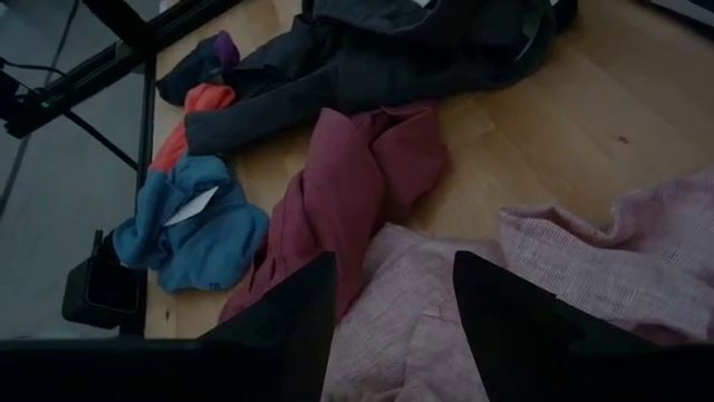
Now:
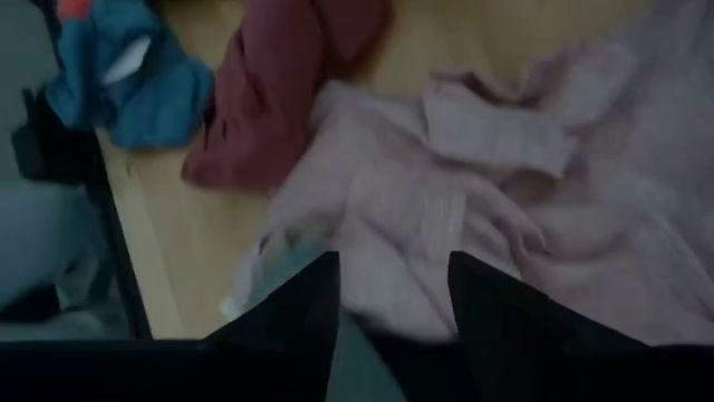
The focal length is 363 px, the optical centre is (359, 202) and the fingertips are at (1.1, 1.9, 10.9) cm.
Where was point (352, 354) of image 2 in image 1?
out of view
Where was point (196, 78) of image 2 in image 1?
[253, 223]
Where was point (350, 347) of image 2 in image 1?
out of view
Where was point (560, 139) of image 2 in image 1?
[690, 286]
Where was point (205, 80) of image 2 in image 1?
[261, 225]
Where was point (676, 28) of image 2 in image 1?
out of view
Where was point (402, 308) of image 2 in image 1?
out of view
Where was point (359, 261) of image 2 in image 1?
out of view
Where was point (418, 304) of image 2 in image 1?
out of view
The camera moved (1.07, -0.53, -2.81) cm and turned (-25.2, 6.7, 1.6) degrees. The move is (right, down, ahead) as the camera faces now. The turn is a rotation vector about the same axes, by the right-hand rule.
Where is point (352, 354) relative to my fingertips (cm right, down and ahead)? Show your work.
Same point in image 1: out of view, so can't triangulate
Estimated depth ~ 19.1 cm
Right of the camera = (x - centre x) * depth / focal length = (352 - 359) * 19.1 / 363 = -0.4 cm
Down from the camera = (y - centre y) * depth / focal length = (354 - 202) * 19.1 / 363 = 8.0 cm
From the fingertips = (right, down, depth) - fingertips = (-0.4, 8.0, 19.1) - (1.1, 1.9, 10.9) = (-1.5, 6.1, 8.2) cm
Would the fingertips close on that exact spot? no
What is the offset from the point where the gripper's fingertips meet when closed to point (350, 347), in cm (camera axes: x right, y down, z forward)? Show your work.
Same point in image 1: out of view, so can't triangulate
Estimated depth ~ 19.2 cm
Right of the camera = (x - centre x) * depth / focal length = (350 - 359) * 19.2 / 363 = -0.5 cm
Down from the camera = (y - centre y) * depth / focal length = (347 - 202) * 19.2 / 363 = 7.7 cm
From the fingertips = (right, down, depth) - fingertips = (-0.5, 7.7, 19.2) - (1.1, 1.9, 10.9) = (-1.6, 5.8, 8.3) cm
Would the fingertips close on that exact spot? no
